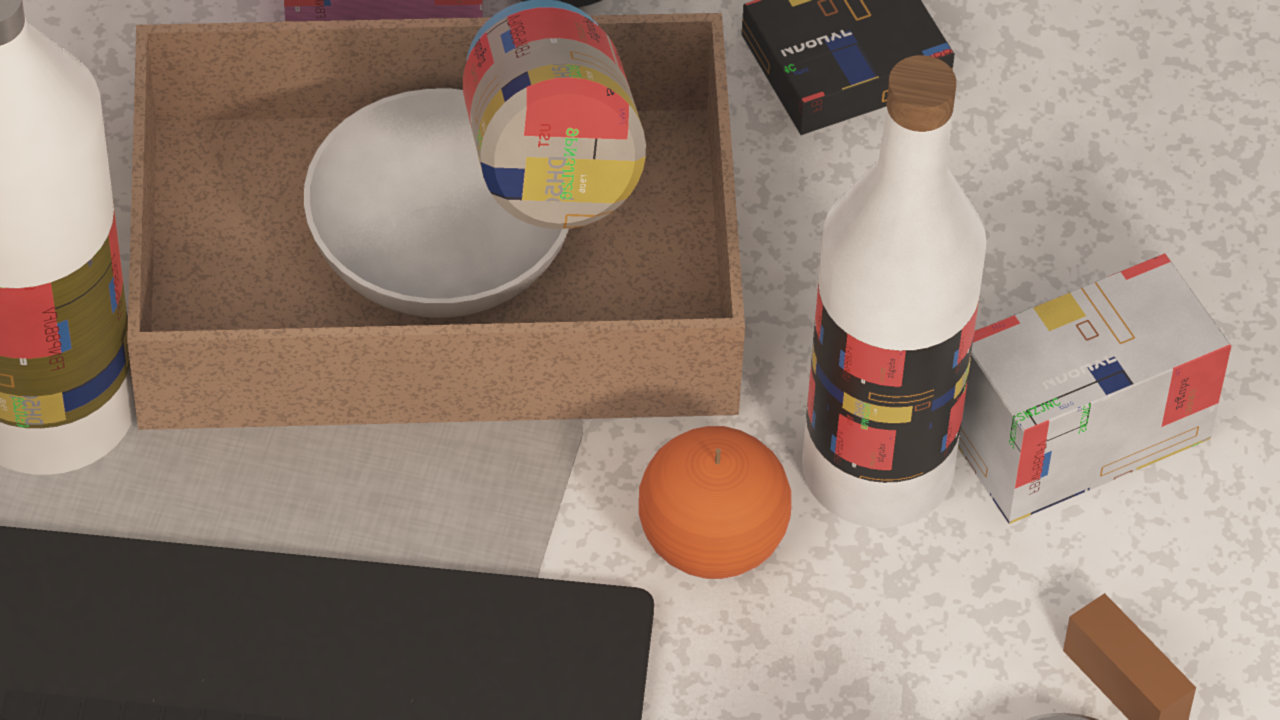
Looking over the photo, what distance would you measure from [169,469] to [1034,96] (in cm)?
50.7

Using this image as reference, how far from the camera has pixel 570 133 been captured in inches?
83.78

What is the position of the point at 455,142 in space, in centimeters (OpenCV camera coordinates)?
(-9.5, -11.2, 227.8)

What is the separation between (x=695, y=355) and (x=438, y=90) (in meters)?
0.212

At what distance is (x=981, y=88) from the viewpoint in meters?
2.341

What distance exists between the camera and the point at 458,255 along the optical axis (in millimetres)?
2258

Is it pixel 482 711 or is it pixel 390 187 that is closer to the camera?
pixel 482 711

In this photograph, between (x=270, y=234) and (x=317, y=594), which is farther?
(x=270, y=234)

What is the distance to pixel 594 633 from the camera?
83.49 inches

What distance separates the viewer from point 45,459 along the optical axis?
85.47 inches

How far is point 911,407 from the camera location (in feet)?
6.868

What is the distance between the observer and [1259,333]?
2251mm

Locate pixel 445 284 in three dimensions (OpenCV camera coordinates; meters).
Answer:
(-0.099, -0.038, 2.247)

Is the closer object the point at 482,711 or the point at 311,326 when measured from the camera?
the point at 482,711

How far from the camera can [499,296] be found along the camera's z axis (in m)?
2.195

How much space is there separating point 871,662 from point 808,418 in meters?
0.124

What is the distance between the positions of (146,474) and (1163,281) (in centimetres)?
51.1

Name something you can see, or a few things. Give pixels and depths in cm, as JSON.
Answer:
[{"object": "bottle", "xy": [895, 317], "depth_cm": 203.4}, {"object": "box", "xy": [1091, 387], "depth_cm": 212.9}]
